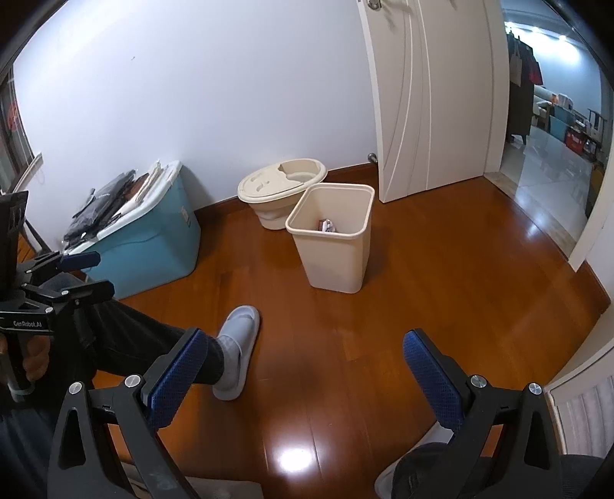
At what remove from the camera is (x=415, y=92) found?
67.6 cm

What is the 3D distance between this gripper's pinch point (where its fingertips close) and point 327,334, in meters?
0.562

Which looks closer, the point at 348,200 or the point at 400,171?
the point at 348,200

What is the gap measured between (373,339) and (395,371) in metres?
0.112

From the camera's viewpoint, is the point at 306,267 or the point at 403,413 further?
the point at 306,267

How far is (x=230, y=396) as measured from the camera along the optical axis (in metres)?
0.569

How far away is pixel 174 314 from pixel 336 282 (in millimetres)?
630

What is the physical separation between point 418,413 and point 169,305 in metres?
0.939

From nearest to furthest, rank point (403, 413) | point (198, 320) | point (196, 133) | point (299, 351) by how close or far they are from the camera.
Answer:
point (403, 413)
point (299, 351)
point (198, 320)
point (196, 133)

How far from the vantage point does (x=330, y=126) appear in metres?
1.017

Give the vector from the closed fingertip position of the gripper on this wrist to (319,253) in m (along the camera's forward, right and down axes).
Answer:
(0.508, 0.034, -0.062)

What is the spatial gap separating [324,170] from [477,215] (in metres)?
0.735

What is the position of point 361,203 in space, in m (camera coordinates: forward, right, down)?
(0.722, 0.174, -0.186)

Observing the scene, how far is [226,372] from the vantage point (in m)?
0.579

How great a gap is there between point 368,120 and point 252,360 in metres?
1.168

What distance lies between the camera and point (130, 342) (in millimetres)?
336

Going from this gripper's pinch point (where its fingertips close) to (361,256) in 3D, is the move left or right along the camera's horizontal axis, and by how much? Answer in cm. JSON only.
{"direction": "right", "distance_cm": 14.8}

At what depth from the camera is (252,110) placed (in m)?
0.893

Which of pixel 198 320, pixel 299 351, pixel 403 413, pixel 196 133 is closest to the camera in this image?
pixel 403 413

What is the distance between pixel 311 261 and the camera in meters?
0.679

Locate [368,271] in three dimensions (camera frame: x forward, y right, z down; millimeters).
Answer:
(787, 210, 31)

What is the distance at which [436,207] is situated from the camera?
95.1 cm

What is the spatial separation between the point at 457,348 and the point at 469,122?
3.405ft

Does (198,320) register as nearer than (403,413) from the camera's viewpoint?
No

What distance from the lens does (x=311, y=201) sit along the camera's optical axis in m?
0.743

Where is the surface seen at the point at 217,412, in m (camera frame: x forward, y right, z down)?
(0.541, -0.248, 0.420)

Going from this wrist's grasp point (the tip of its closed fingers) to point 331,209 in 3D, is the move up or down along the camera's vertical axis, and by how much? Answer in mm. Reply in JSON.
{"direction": "up", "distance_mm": 214}
